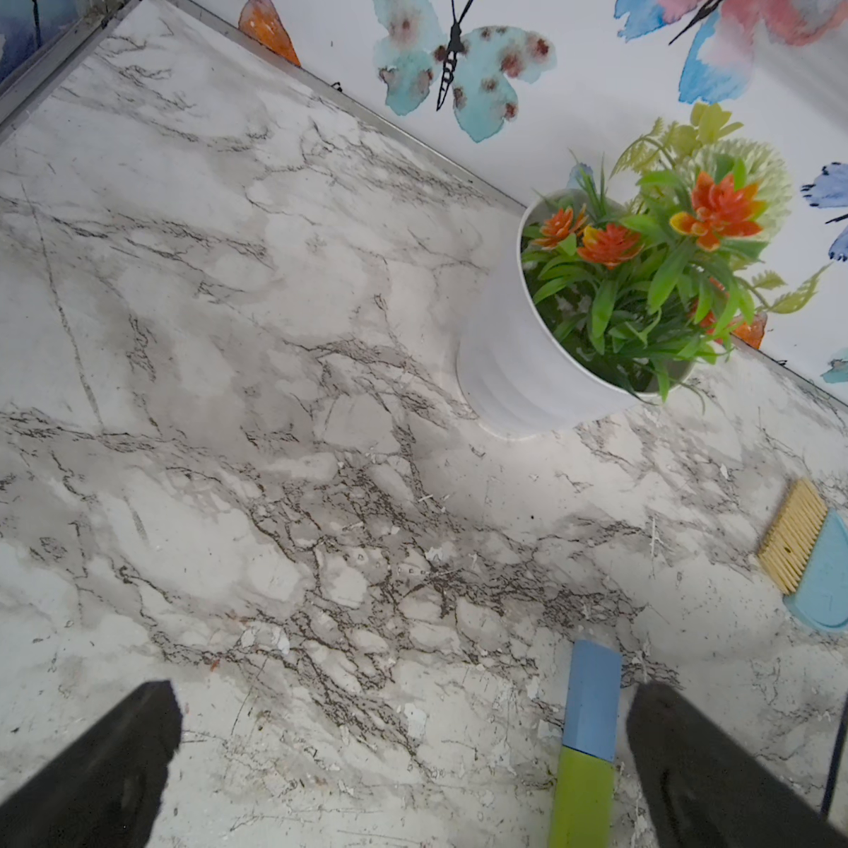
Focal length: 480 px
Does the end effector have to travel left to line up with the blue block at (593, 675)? no
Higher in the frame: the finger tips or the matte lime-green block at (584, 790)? the finger tips
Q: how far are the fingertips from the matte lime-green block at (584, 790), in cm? 26.2 centimetres
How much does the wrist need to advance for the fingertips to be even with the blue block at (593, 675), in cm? 14.5 centimetres
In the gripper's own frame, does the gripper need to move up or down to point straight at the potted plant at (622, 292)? up
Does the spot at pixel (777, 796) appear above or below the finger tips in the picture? below
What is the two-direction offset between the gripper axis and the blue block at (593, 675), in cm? right: 12.5 centimetres / down: 18.2 centimetres
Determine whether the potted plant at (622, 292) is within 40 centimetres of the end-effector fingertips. yes
